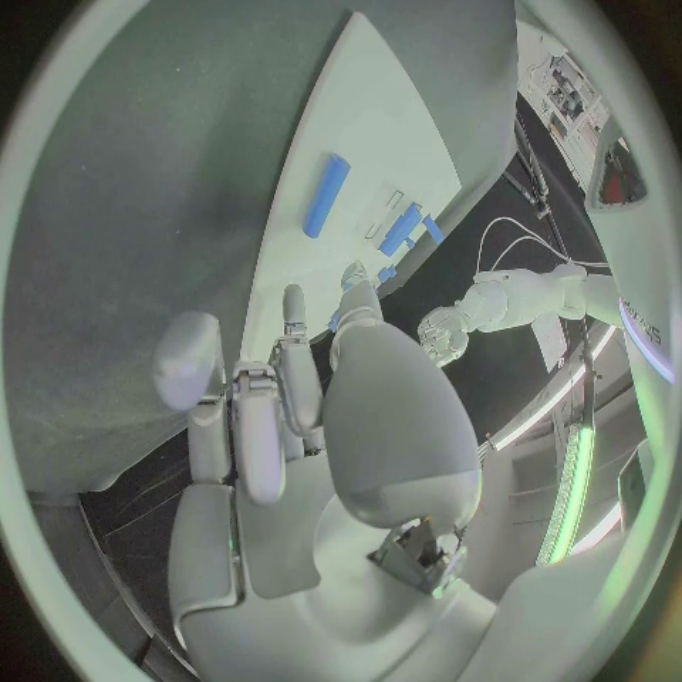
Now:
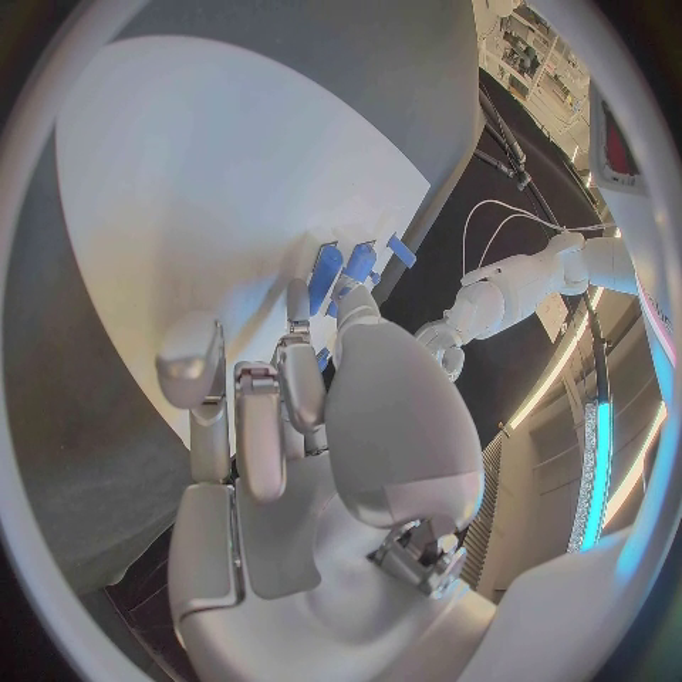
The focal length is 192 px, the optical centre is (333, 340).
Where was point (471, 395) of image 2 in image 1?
[465, 397]
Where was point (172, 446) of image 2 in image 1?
[238, 313]
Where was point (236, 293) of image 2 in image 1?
[348, 193]
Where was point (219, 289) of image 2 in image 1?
[344, 183]
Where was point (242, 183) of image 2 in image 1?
[381, 132]
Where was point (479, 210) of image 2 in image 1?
[499, 224]
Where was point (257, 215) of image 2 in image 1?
[378, 152]
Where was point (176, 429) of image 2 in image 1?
[256, 289]
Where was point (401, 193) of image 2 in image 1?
[441, 182]
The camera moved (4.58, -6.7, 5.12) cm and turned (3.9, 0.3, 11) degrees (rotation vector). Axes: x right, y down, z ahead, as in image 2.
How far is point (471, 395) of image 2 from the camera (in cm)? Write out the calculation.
Same point in image 1: (465, 397)
Lens distortion: too large to triangulate
Depth ≈ 91.8 cm
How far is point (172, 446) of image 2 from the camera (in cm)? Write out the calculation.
Same point in image 1: (238, 313)
Lens distortion: too large to triangulate
Depth ≈ 12.5 cm
